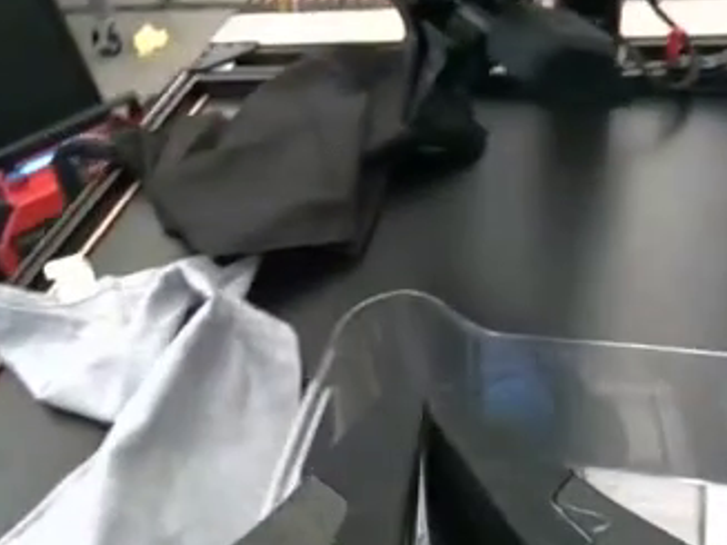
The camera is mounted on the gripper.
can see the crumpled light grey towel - yes
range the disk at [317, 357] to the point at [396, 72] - no disk in view
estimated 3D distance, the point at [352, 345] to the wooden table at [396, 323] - can't see any wooden table
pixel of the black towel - [305, 147]
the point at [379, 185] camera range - 21 inches
